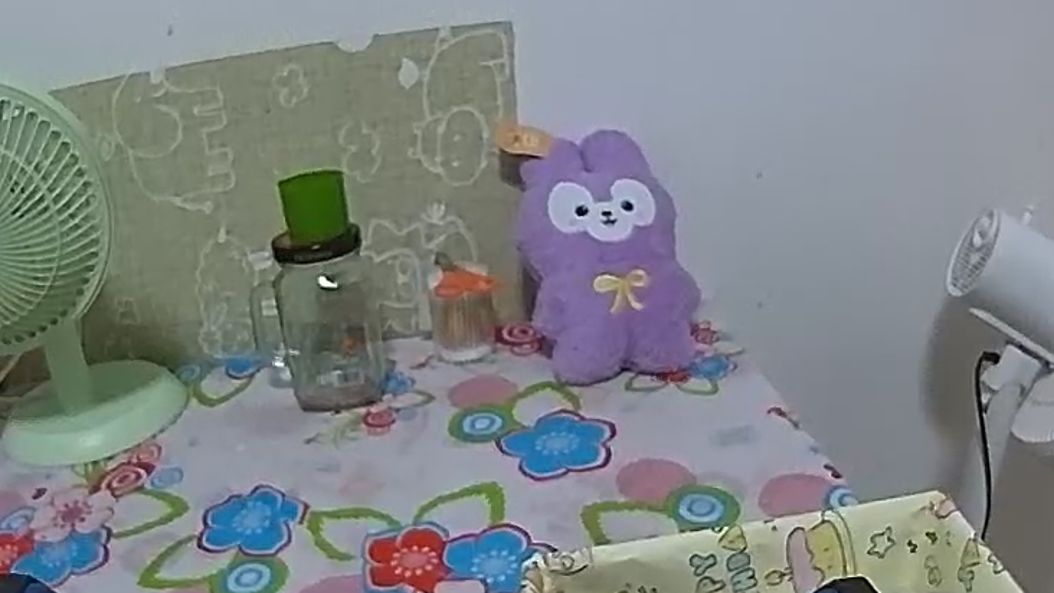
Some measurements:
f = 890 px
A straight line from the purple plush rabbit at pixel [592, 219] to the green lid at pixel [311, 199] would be 22.7 cm long.
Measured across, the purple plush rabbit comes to 11.9 cm.
